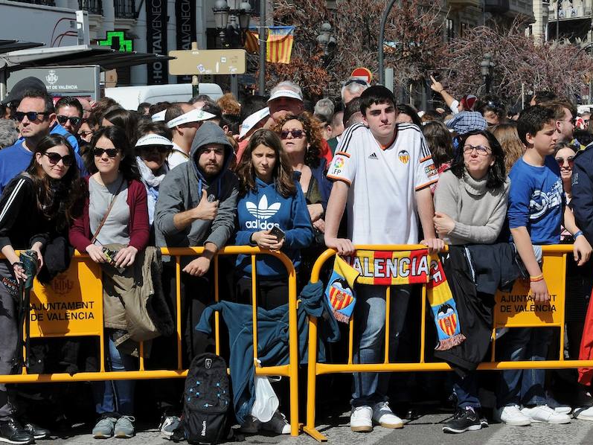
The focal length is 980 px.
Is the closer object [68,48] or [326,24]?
[68,48]

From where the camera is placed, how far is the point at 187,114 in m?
7.36

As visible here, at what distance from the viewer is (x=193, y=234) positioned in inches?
249

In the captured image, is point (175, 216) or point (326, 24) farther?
point (326, 24)

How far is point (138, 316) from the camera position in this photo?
19.7 ft

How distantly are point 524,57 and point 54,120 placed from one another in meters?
46.0

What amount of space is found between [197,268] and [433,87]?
8340 mm

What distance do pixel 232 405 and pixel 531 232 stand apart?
227 centimetres

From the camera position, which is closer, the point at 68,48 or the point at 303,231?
the point at 303,231

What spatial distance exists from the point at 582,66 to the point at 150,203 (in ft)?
177

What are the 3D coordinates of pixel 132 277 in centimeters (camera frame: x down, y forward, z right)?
(34, 608, -102)

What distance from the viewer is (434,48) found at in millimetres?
39778

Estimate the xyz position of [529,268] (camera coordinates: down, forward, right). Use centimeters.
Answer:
(29, 633, 149)

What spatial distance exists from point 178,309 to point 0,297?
110 cm

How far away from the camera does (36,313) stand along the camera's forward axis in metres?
6.12

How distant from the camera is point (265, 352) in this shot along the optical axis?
20.7 feet

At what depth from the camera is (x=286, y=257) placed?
6.20 meters

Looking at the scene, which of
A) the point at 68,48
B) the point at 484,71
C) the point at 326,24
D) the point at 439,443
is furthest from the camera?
the point at 484,71

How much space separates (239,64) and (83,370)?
942 centimetres

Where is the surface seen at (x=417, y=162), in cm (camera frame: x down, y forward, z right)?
(-39, 637, 78)

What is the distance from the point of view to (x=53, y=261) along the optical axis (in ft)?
19.6

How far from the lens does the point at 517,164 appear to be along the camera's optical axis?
6.57m

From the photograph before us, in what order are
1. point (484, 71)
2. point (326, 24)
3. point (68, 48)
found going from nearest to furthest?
point (68, 48) → point (326, 24) → point (484, 71)
